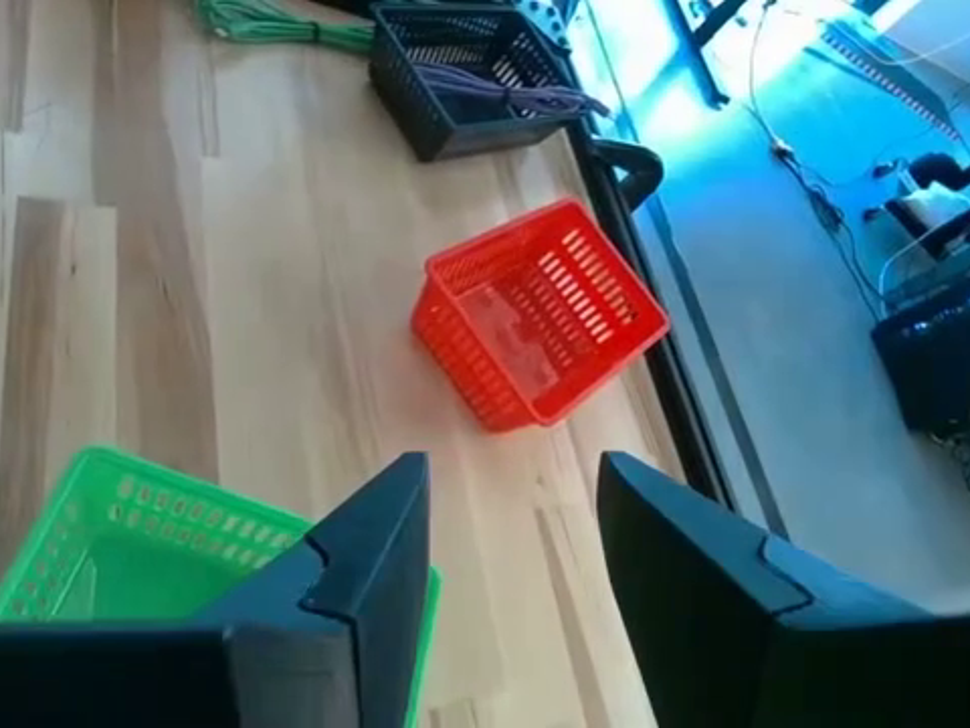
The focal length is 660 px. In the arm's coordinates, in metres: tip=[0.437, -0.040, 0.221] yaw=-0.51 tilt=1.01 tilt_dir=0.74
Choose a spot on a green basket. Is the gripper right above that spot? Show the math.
Green basket: at (134, 544)
Going straight down, the gripper lands at: (249, 664)
Gap right in the picture ≈ -0.057 m
Gap up in the picture ≈ 0.040 m
Picture right, in the arm's axes = (cos(yaw), sin(yaw)) = (cos(-0.51), sin(-0.51)) = (0.873, -0.488)
Picture up, in the arm's axes = (-sin(yaw), cos(yaw)) = (0.488, 0.873)
Move = gap right × picture right + gap up × picture up = -0.057 × (0.873, -0.488) + 0.040 × (0.488, 0.873) = (-0.030, 0.063) m
New position = tip + move = (0.437, -0.040) + (-0.030, 0.063) = (0.407, 0.023) m
Distance to move = √((-0.030)² + 0.063²) = 0.070 m
Lined up (within 0.02 m)? 0.070 ≥ 0.02, so no
